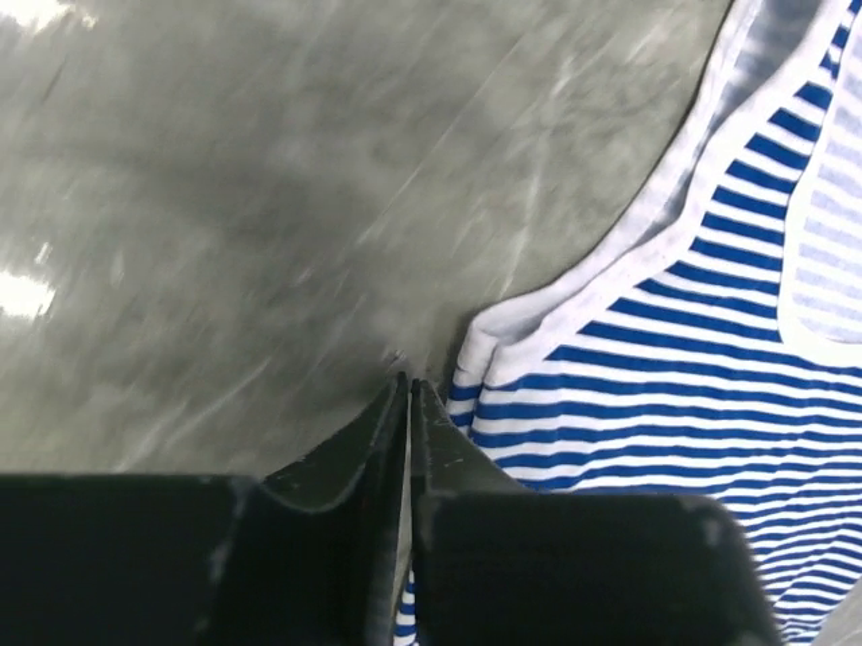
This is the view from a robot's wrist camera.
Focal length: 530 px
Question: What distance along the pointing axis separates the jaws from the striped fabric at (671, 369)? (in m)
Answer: 0.030m or so.

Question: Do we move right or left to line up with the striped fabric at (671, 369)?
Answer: I'd say right.

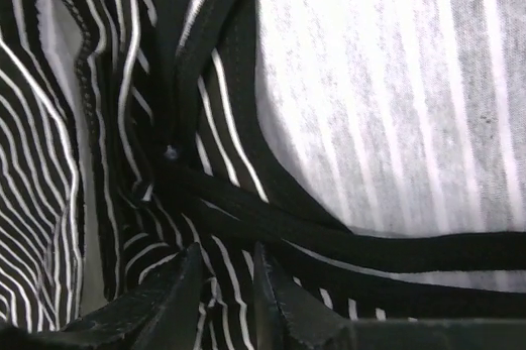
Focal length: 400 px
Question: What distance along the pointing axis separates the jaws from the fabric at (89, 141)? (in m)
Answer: 0.028m or so.

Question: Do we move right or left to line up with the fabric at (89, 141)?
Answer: I'd say left.

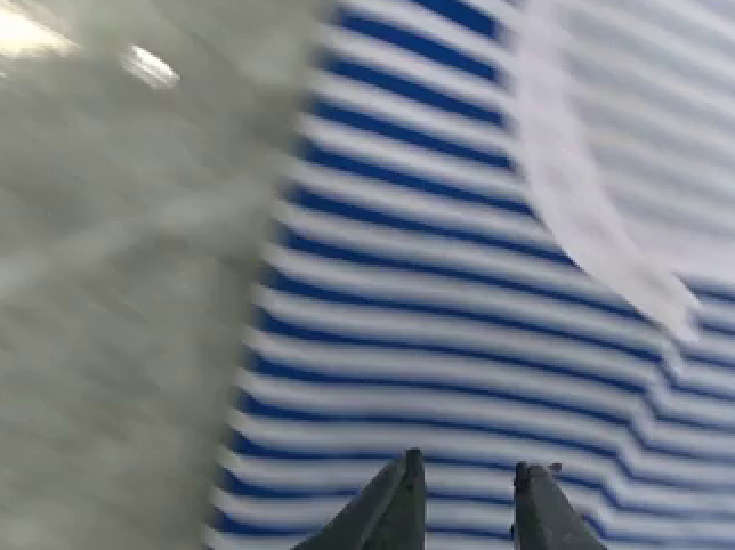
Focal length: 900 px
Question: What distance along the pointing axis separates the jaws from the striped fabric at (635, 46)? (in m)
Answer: 0.132m or so.

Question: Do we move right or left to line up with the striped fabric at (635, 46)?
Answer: I'd say right.

